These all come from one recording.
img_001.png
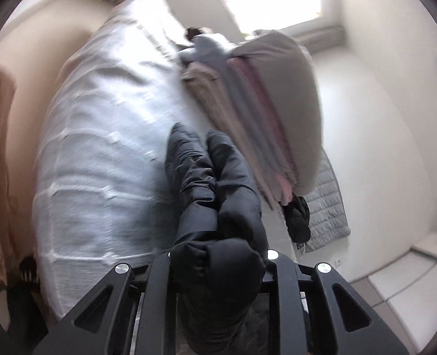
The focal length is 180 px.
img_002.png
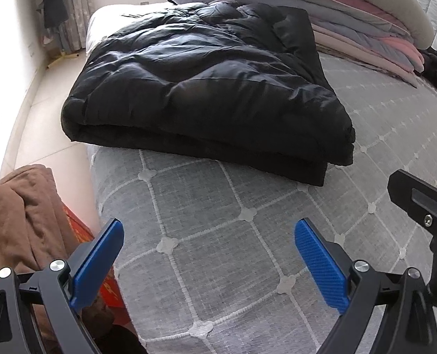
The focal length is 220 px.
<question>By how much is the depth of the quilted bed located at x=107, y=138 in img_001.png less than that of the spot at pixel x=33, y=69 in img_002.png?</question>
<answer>77.2 cm</answer>
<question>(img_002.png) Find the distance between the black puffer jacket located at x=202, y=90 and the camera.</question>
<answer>~14.3 cm</answer>
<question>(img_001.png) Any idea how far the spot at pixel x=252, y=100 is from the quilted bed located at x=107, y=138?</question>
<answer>~57.6 cm</answer>
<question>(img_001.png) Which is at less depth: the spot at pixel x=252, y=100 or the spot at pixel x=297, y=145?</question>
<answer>the spot at pixel x=252, y=100</answer>
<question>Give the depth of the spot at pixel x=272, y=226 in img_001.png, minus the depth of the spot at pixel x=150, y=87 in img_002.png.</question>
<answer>72.5 cm</answer>
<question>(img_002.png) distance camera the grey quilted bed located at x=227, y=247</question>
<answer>~16.2 cm</answer>
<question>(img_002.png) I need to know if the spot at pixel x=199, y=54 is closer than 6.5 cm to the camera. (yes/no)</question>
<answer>no</answer>
